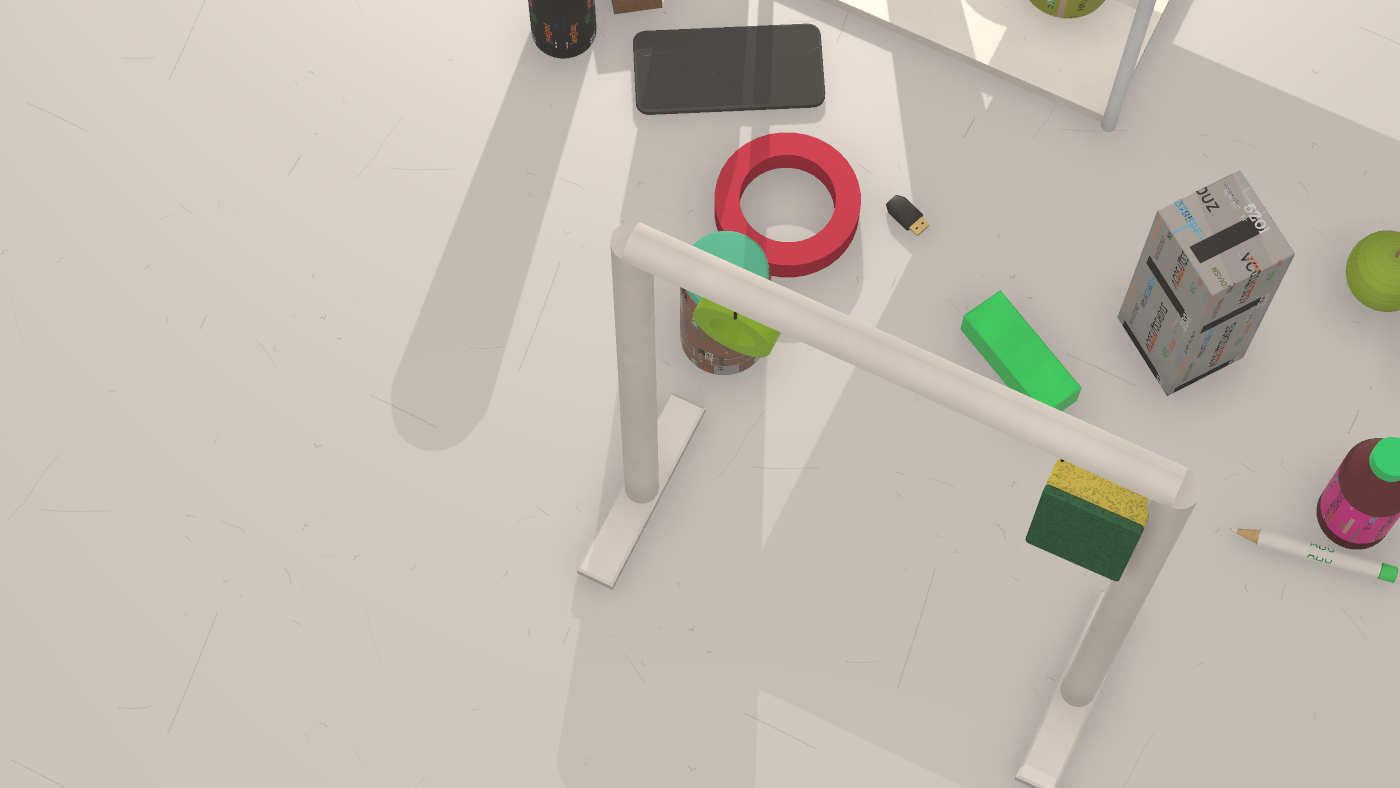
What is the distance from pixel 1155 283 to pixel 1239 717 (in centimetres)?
32.9

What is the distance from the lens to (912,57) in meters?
2.29

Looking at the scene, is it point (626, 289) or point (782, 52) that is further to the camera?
point (782, 52)

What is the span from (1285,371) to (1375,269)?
104 mm

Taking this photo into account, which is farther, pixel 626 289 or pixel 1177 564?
pixel 1177 564

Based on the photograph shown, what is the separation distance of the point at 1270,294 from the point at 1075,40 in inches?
12.62

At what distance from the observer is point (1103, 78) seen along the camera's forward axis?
2270 mm

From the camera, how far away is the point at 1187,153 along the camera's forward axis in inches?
88.97

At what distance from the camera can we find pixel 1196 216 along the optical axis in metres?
2.02

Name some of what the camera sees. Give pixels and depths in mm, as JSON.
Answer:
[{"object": "sponge", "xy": [1088, 520], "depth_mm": 1709}, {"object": "marker", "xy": [1320, 554], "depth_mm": 2127}]

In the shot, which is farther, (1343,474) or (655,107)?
(655,107)

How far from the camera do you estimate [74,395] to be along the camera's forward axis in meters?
2.18

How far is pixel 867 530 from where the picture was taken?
84.41 inches

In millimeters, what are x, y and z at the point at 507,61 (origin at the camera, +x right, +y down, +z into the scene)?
(-156, -270, 2286)

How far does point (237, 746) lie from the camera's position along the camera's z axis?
81.93 inches

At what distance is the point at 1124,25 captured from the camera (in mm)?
2287

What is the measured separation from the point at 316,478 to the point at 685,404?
0.946 ft

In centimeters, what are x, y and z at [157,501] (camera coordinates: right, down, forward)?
(-41.4, 8.2, 214.9)
